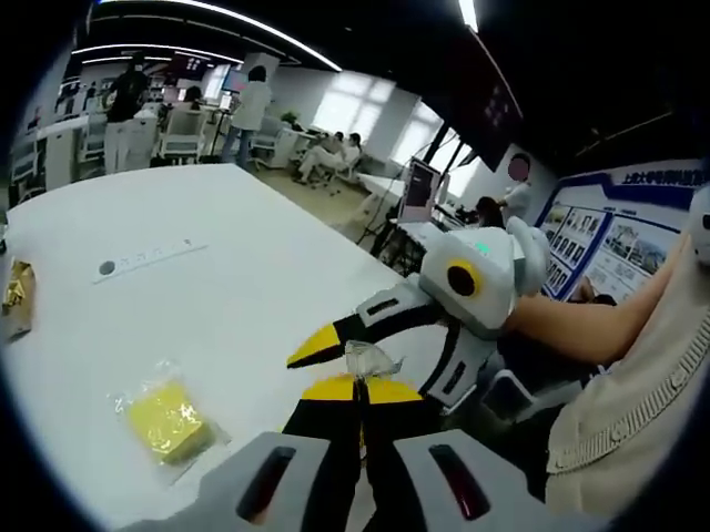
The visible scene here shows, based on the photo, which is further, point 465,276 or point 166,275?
point 166,275

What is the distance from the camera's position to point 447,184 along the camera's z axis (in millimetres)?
1695

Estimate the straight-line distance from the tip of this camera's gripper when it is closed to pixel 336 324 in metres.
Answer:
0.057

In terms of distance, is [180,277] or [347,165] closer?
[180,277]

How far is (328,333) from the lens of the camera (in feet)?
0.565

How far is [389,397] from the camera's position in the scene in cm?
8.0

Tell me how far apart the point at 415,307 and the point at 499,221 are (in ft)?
5.597

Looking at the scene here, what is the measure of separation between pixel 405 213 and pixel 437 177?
30.1 cm

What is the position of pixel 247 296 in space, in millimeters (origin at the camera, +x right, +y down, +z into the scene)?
(-212, 58, 407)

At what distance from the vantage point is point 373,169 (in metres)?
4.598

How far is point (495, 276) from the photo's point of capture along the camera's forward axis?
0.121m

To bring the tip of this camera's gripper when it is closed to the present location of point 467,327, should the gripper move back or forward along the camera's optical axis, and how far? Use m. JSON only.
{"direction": "forward", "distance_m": 0.032}

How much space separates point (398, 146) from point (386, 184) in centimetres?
262.8

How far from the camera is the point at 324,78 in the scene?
4267 millimetres

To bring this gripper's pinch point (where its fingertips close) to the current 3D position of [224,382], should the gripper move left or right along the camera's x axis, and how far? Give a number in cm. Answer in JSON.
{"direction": "left", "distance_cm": 18.5}

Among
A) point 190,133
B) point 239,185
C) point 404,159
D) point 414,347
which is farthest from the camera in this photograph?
point 404,159

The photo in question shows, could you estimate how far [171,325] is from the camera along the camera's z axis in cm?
27.4

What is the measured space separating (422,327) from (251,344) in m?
0.406

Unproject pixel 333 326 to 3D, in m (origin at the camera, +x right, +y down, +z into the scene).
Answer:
(-0.021, 0.047, 0.177)

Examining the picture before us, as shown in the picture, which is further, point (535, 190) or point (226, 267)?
point (535, 190)

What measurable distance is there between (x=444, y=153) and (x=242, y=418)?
189.67 inches

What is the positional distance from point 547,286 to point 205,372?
3048 millimetres

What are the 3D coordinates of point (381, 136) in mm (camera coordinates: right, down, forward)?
(432, -2676, 4344)

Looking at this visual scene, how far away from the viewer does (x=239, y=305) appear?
381mm

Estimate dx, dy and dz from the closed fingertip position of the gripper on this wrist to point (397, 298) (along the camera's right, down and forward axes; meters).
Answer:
(0.032, -0.025, 0.059)

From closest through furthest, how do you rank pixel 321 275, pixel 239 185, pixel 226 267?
pixel 226 267 < pixel 321 275 < pixel 239 185

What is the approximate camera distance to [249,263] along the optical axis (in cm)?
48.4
